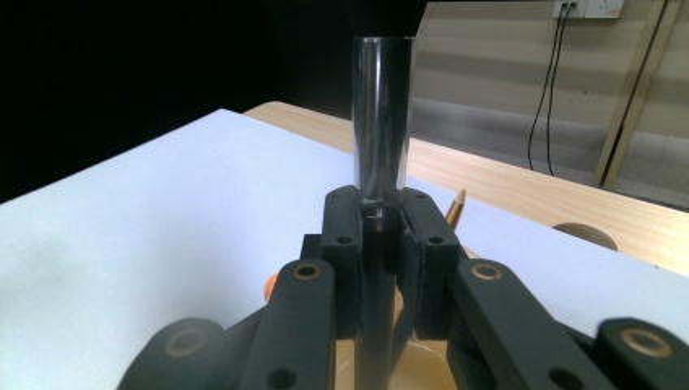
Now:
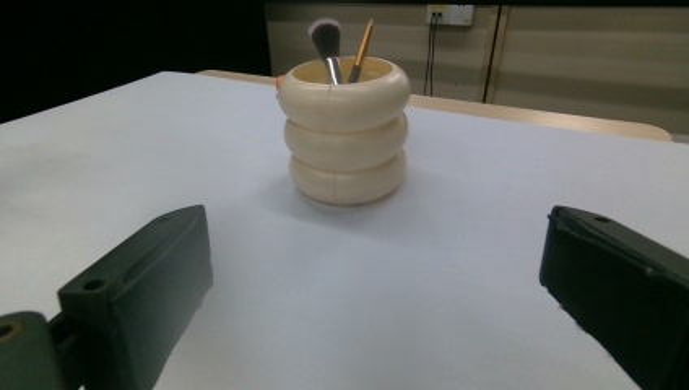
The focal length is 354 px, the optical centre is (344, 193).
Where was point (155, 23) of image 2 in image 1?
[234, 36]
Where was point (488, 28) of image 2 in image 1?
[646, 20]
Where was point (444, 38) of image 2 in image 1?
[576, 34]
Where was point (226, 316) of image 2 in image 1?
out of view
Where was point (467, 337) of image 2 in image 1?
out of view
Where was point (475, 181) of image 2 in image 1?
out of view
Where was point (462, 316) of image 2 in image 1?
out of view
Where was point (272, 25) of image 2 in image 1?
hidden
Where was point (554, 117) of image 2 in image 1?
out of view
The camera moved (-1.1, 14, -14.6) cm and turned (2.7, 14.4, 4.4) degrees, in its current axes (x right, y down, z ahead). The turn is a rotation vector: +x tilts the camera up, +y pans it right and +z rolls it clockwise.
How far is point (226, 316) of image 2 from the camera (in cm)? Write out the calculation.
In image 1: out of view, so can't triangulate
Estimated depth ≈ 20.7 cm
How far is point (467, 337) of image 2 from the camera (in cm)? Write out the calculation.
In image 1: out of view, so can't triangulate
Estimated depth ≈ 18.8 cm
